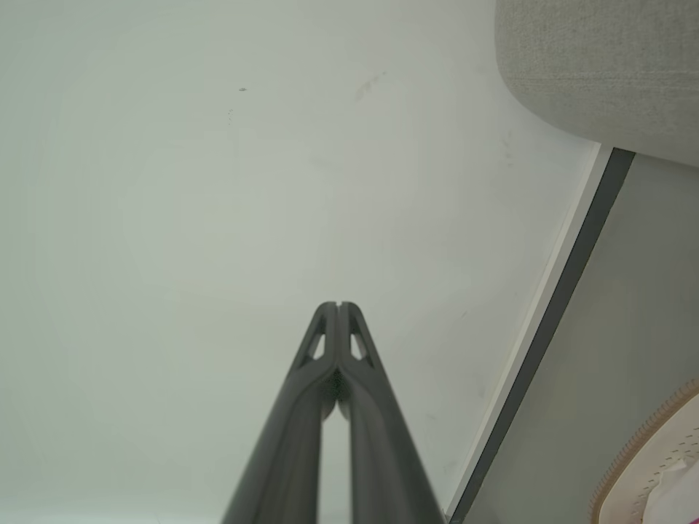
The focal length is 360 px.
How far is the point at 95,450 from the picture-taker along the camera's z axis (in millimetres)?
721

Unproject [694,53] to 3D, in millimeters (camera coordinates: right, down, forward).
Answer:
(164, -100, 167)

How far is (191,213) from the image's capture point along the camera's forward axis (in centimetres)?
54.4

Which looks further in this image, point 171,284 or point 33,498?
point 33,498

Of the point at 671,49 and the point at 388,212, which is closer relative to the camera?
the point at 671,49

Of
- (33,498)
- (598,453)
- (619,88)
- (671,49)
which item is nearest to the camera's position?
(671,49)

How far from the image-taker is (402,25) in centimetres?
47.4

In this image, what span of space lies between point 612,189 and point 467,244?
0.253 metres

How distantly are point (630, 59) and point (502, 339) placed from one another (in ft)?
1.900

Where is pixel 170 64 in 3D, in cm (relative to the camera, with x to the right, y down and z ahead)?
(-23.4, -25.8, 46.5)

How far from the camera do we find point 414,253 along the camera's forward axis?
60.4 cm

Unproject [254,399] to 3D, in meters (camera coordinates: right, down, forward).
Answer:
(-0.200, 0.287, 0.705)

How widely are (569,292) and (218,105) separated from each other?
673 mm

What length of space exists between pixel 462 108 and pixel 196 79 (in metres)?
0.367

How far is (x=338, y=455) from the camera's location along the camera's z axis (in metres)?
0.776

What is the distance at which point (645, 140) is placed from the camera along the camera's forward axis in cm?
24.9

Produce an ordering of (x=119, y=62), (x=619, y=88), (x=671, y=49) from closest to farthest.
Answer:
(x=671, y=49) < (x=619, y=88) < (x=119, y=62)

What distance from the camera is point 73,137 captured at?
484 millimetres

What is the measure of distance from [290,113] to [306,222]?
0.514 ft

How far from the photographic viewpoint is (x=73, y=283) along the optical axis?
1.859 feet

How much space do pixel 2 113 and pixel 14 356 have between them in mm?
435

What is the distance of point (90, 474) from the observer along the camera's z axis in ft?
2.456

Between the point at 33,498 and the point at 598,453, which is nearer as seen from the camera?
the point at 598,453
